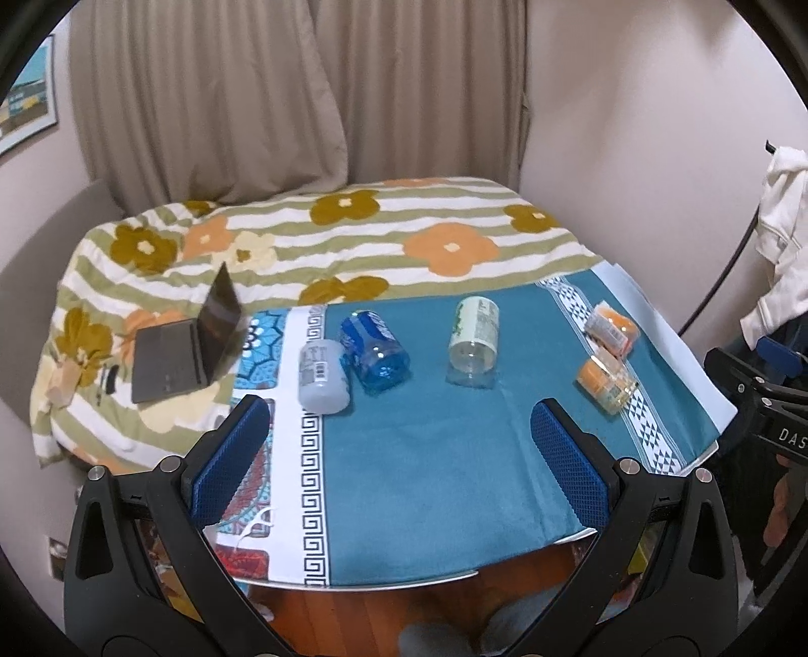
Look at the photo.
Of the flowered bed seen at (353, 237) and the table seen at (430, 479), the camera is farther from the flowered bed.
Of the white cup and the laptop, the camera is farther from the laptop.
The longest side of the white cup is approximately 9 cm.
Between the table and the laptop seen at (189, 346), the distance is 71 cm.
